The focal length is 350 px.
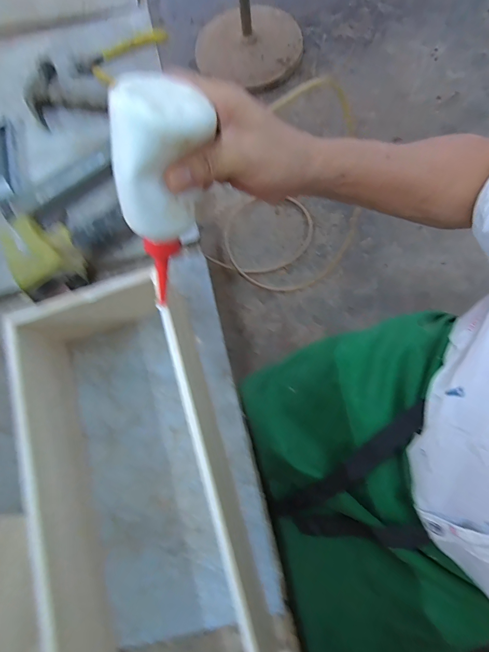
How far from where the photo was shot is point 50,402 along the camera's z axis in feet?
1.22

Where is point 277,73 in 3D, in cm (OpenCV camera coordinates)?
(12.7, -96.0, 132.1)

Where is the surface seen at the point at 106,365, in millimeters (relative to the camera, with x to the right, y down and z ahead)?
(-168, 48, 425)

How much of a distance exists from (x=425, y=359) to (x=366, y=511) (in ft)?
0.59

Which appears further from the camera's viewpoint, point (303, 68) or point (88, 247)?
point (303, 68)

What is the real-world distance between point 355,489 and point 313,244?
89.0 centimetres

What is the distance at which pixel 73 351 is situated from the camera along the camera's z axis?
440 mm

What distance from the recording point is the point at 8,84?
21.06 inches

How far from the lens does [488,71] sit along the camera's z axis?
1.23m

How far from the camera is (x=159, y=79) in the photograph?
21.4 centimetres

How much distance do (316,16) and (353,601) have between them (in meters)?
1.85

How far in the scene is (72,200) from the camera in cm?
46.1

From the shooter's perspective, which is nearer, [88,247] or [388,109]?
[88,247]

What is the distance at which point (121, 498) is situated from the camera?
382 millimetres

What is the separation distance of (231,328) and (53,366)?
72.5cm

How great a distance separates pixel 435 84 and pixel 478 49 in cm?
21.4

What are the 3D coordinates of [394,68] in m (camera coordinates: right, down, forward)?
(0.567, -0.967, 1.295)

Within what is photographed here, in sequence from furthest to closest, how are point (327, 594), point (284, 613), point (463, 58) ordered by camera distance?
1. point (463, 58)
2. point (327, 594)
3. point (284, 613)

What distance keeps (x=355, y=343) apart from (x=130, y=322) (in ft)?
0.92

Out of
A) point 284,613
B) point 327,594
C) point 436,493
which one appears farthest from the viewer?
point 327,594

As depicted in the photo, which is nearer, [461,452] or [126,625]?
[461,452]

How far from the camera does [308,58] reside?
136.7cm

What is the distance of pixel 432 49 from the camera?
1300 millimetres
